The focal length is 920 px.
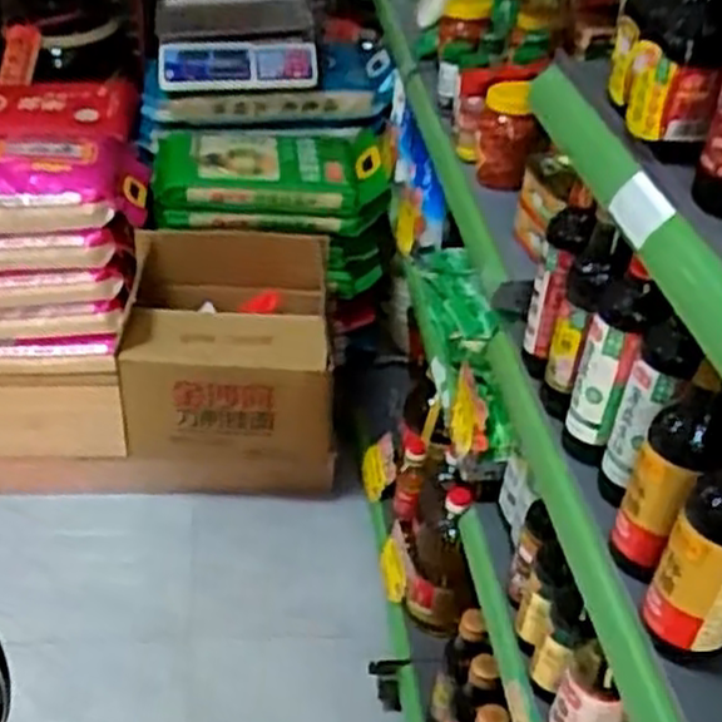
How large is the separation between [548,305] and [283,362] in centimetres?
79.9

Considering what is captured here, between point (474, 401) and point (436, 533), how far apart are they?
317mm

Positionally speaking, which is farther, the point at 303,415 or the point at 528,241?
the point at 303,415

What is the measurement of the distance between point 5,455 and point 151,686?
0.631 m

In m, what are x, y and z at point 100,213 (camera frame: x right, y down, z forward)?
(-0.498, -0.279, 1.751)

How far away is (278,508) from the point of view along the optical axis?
1.896m

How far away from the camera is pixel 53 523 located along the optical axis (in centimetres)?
192.6

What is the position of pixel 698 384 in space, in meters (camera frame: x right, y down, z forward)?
(0.248, 0.021, 0.730)

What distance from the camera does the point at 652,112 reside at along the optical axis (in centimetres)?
75.6

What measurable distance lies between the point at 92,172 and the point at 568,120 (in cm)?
116.9

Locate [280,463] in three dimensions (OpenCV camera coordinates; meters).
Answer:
(-0.165, 0.208, 1.845)

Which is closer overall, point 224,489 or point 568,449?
point 568,449

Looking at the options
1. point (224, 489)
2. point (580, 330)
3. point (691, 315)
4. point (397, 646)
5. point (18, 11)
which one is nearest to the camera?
point (691, 315)

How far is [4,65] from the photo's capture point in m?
2.441

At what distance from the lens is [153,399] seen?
69.80 inches

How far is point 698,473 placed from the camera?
72.8cm

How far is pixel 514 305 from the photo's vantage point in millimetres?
1181

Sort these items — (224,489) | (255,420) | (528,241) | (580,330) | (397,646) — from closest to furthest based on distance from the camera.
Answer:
(580,330)
(528,241)
(397,646)
(255,420)
(224,489)

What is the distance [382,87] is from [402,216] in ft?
1.324

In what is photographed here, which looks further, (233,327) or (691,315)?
(233,327)

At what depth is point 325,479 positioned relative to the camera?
74.25 inches

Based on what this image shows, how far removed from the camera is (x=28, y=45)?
2390mm

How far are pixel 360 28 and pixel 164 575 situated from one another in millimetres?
1591
